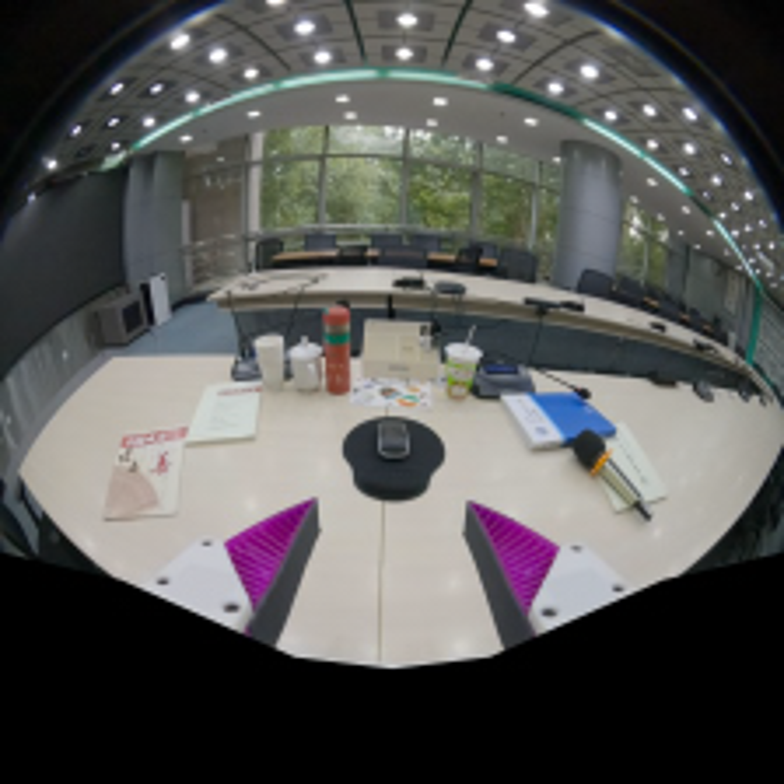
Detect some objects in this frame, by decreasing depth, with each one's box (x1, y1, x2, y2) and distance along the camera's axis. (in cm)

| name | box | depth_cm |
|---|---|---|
| beige box | [360, 318, 441, 382] | 89.7 |
| black microphone | [228, 290, 262, 382] | 85.3 |
| white lidded mug | [287, 336, 322, 392] | 74.6 |
| white paper cup | [256, 332, 284, 392] | 73.2 |
| plastic drink cup | [444, 343, 483, 399] | 72.3 |
| blue folder | [528, 392, 616, 444] | 71.7 |
| red thermos bottle | [322, 304, 350, 396] | 70.3 |
| white booklet | [189, 382, 262, 444] | 69.1 |
| white booklet | [602, 424, 668, 511] | 61.2 |
| black microphone | [570, 430, 651, 518] | 55.8 |
| black mouse pad | [343, 420, 444, 500] | 54.4 |

